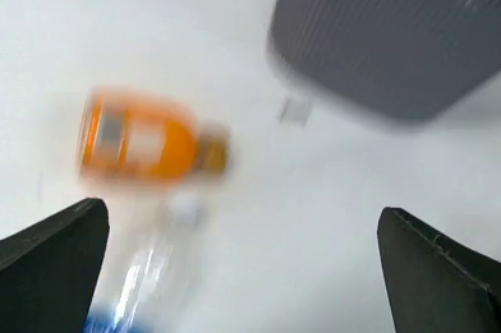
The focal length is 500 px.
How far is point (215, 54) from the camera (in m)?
0.495
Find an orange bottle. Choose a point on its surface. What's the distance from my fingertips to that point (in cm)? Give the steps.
Where the fingertips would meet: at (240, 214), depth ≈ 14.9 cm
Orange bottle: at (137, 137), depth ≈ 38.0 cm
Ahead = object depth - fingertip depth = 38.0 - 14.9 = 23.1 cm
Right of the fingertips ≈ -8.7 cm
Down from the fingertips ≈ -3.2 cm
Total distance = sqrt(ahead^2 + right^2 + down^2) = sqrt(23.1^2 + (-8.7)^2 + (-3.2)^2) = 24.9 cm
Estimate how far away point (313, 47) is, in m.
0.434
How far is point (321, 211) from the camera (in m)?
0.454
